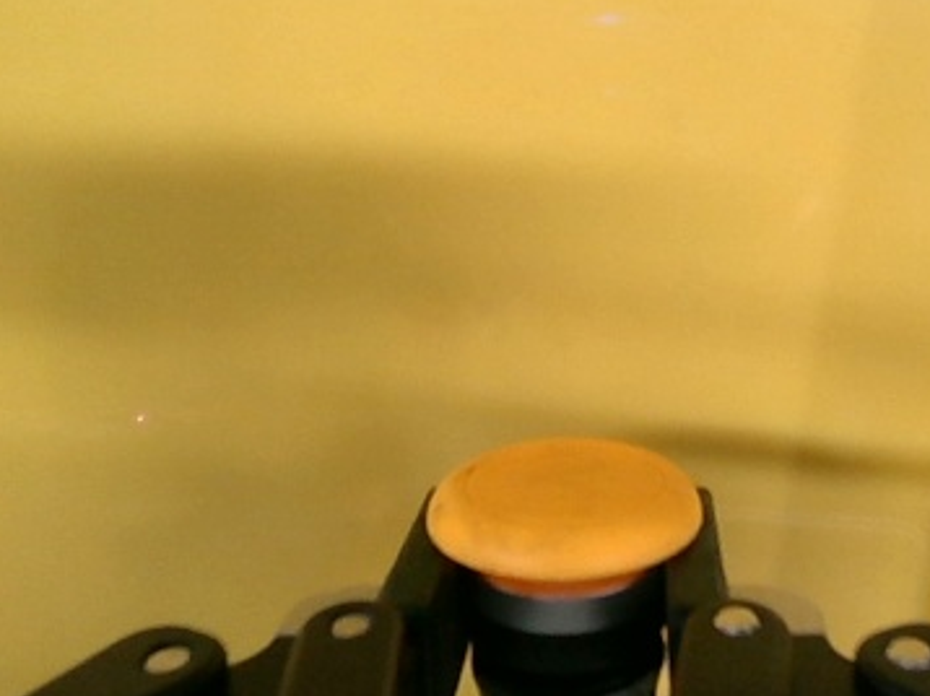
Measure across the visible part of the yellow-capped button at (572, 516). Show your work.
Real span ≈ 3.8 cm
Opposite edges: (427, 516), (702, 516)
Span in pixels = 702 - 427 = 275 px
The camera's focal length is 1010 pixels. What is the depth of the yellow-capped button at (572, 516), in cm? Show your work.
Distance = focal length × real span / span in pixels = 1010 × 3.8 / 275 = 14.0 cm
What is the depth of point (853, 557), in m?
0.198
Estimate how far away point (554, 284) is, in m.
0.186
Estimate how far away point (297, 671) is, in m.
0.109
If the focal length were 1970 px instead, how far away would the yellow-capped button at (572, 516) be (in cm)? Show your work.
Distance = focal length × real span / span in pixels = 1970 × 3.8 / 275 = 27.2 cm
